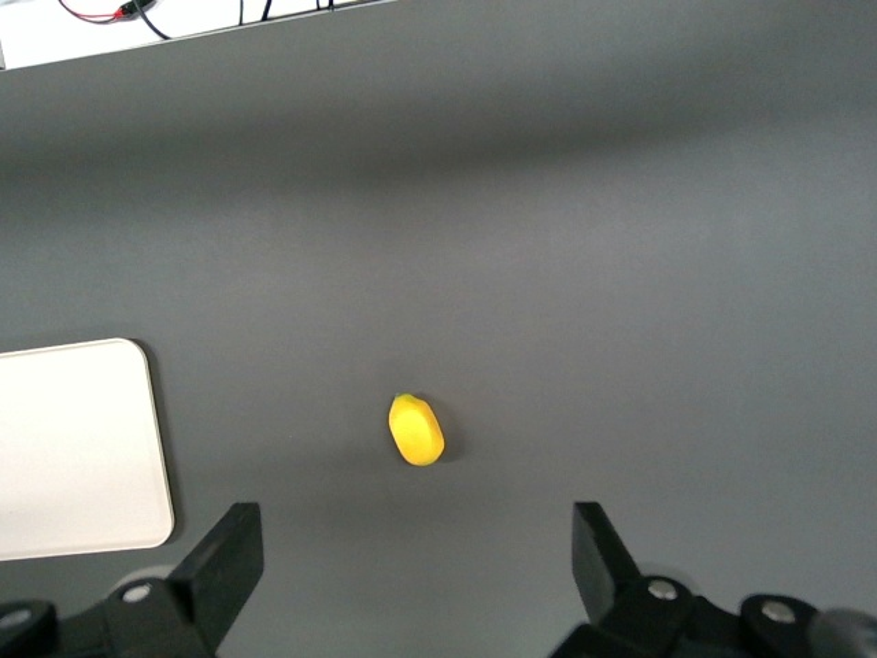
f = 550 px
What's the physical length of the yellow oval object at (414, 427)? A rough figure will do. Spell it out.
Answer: seventy-six millimetres
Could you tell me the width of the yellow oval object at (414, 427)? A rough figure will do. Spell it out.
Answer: forty-six millimetres
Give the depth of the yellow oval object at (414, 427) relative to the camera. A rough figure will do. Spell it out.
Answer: five hundred fifty millimetres
